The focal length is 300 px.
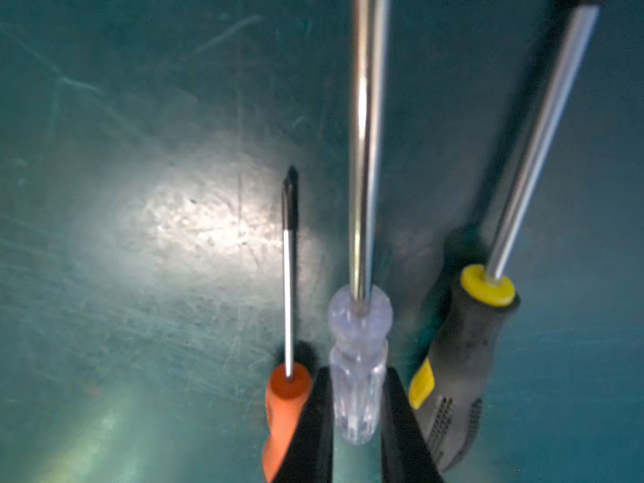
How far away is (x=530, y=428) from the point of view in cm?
14.3

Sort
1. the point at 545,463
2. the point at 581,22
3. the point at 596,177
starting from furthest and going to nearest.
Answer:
the point at 545,463 > the point at 596,177 > the point at 581,22

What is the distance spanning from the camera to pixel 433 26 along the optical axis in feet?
0.190

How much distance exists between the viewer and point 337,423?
0.240 feet

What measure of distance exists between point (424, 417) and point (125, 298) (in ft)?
0.345

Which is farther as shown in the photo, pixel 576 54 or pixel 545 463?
pixel 545 463

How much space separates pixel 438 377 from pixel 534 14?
92mm

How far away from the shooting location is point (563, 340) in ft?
0.355

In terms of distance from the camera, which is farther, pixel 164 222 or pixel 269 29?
pixel 164 222

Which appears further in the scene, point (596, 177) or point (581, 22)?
point (596, 177)

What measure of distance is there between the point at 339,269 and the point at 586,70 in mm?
76

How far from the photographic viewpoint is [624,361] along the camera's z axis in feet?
0.374

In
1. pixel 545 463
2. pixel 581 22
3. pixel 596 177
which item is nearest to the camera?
pixel 581 22

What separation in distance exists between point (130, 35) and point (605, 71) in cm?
10.2

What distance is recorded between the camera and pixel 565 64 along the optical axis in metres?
0.057

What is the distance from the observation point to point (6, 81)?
0.069 m

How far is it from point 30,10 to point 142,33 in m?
0.021

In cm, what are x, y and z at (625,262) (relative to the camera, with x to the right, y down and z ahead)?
(9.5, 0.6, 8.8)

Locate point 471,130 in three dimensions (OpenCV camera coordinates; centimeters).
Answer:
(3.6, -2.5, 6.9)

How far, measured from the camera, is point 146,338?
0.114 m

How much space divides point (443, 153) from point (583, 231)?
0.051 m

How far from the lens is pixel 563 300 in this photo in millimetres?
97

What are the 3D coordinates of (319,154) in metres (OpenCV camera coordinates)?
(0.000, -0.020, 0.074)
